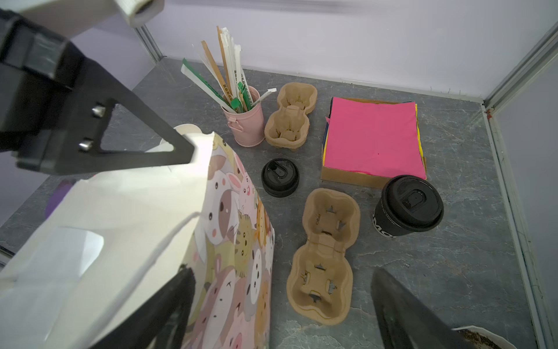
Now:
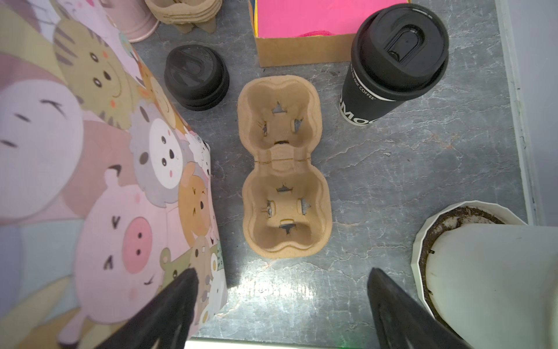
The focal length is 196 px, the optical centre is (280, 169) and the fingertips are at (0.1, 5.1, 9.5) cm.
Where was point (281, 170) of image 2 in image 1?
[323, 252]
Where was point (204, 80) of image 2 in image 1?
[285, 181]
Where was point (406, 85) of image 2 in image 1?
[414, 223]
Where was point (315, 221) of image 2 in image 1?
[337, 302]
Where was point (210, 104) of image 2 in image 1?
[283, 195]
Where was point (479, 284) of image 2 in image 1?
out of view
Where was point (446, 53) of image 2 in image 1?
[440, 209]
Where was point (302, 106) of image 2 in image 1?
[347, 213]
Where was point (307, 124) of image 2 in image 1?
[348, 228]
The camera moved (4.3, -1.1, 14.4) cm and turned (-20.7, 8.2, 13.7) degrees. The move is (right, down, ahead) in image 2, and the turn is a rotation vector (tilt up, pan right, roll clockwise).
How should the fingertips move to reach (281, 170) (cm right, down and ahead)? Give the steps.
Match in image 1: (323, 252)
Lens distortion: small, but non-square pixels can throw off triangulation
Depth by eye ~ 24.2 cm
Right of the camera = (x - centre x) * depth / focal length = (281 - 280) * 24.2 / 196 = 0.1 cm
Down from the camera = (y - centre y) * depth / focal length = (170 - 169) * 24.2 / 196 = 0.1 cm
Offset = (right, down, depth) - fingertips = (0.1, 0.1, 24.2) - (0.1, 5.1, 9.5) = (0.0, -5.0, 14.7) cm
Between the fingers? no
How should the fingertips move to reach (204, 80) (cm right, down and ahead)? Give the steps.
Match in image 1: (285, 181)
Lens distortion: small
Without the rotation = (285, 181) rotated by (20.7, -8.2, -13.7) degrees = (250, 111)
Shift in x = 250 - 204 = 46 px
Pixels from centre = 250 - 280 = -30 px
Depth = (focal length * move right - pixels from centre * move ahead) / shift = (196 * 4.3 - (-30) * 14.4) / 46 = (842.8 - (-432)) / 46 = 1274.8 / 46 = 27.7 cm
Right of the camera ~ -10.8 cm
Down from the camera ~ -11.9 cm
Offset = (right, down, depth) - fingertips = (-10.8, -11.9, 27.7) - (0.1, 5.1, 9.5) = (-10.9, -17.0, 18.2) cm
Between the fingers? no
